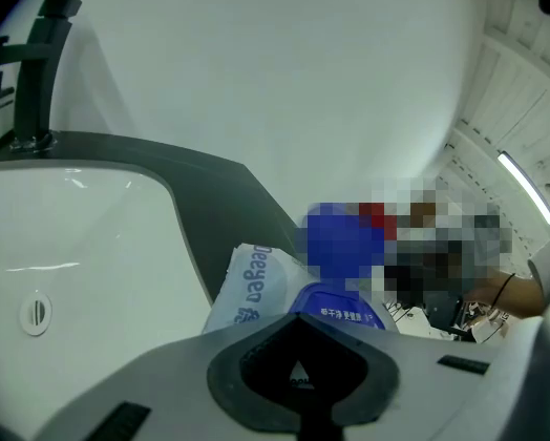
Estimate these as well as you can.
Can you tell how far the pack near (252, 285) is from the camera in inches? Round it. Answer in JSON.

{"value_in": 4}

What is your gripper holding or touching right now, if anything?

Nothing that I can clearly see

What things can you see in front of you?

I can see a white sink set in a dark counter, a white and blue soft pack with printed lettering, a white wall, a ceiling light and part of a person's arm.

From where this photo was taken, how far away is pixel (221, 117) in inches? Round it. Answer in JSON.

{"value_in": 11}

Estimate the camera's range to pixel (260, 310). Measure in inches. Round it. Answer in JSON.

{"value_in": 4}

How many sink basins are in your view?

One

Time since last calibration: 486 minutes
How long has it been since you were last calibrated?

It has been 486 minutes since my last calibration.

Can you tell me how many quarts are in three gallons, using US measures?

12 quarts

